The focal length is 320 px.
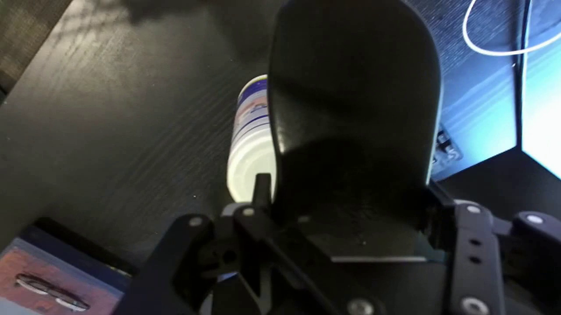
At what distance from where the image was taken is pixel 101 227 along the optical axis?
1.987 feet

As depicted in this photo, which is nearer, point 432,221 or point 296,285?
point 296,285

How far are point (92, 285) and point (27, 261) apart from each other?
11.6 cm

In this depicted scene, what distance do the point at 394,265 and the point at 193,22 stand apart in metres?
0.44

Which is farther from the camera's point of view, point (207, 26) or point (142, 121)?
point (142, 121)

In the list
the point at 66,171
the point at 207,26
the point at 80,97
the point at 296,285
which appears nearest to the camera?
the point at 296,285

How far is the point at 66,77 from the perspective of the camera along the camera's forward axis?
469 millimetres

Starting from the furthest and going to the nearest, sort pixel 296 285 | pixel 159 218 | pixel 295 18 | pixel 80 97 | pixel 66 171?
pixel 159 218 > pixel 66 171 > pixel 80 97 > pixel 295 18 > pixel 296 285

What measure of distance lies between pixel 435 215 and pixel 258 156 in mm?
183

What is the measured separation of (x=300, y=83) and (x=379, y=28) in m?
0.04

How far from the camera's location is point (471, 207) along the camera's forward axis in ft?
0.41

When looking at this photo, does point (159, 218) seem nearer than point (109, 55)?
No

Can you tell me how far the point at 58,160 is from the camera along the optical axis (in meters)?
0.53

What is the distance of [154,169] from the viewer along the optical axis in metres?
0.55

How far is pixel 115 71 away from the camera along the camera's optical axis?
0.47m

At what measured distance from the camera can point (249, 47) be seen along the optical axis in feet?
1.52

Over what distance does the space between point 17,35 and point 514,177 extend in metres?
0.77

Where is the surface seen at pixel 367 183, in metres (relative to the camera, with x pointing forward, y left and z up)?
(0.133, -0.035, -0.010)

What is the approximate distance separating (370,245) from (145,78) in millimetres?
442

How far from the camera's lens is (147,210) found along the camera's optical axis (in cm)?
59.0

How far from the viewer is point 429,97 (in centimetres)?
12.6

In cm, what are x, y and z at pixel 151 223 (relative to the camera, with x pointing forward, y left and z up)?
(60.6, 24.7, -12.3)

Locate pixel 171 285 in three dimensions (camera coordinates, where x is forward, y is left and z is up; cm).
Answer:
(8.4, 2.9, -3.3)
